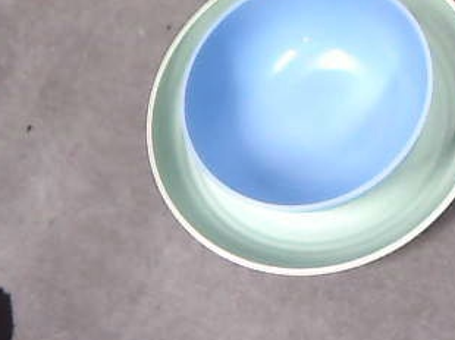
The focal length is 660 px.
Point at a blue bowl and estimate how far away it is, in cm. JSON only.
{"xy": [308, 84], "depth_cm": 41.0}
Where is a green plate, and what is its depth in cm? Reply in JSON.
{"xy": [263, 238], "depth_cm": 38.3}
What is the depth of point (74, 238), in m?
0.43
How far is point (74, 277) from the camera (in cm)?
41.6
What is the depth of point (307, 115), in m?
0.40
